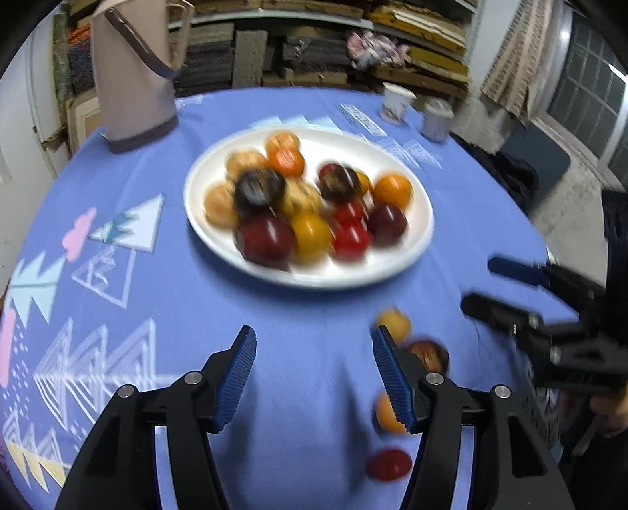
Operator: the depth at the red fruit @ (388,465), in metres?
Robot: Estimated at 0.102 m.
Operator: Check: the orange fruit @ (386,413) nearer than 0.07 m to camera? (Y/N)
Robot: N
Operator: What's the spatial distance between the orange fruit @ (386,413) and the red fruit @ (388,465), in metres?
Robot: Looks like 0.036 m.
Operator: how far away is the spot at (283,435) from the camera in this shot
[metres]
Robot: I'd estimate 0.128 m.
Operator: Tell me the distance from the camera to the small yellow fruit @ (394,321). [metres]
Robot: 0.167 m.
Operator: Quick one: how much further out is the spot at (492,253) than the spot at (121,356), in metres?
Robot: by 0.125 m
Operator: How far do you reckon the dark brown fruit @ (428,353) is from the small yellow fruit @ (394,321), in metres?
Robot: I get 0.036 m.
